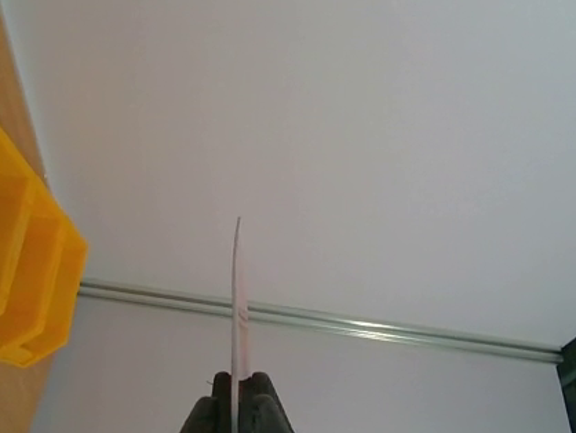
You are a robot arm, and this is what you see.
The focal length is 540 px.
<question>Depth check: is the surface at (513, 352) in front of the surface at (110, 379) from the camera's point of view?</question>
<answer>nope</answer>
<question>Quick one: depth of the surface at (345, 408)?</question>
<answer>946mm</answer>
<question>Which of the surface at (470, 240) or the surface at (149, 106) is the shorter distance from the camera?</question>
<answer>the surface at (149, 106)</answer>
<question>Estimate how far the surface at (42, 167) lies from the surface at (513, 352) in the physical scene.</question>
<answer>899mm</answer>
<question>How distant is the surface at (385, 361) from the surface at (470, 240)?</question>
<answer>305mm</answer>
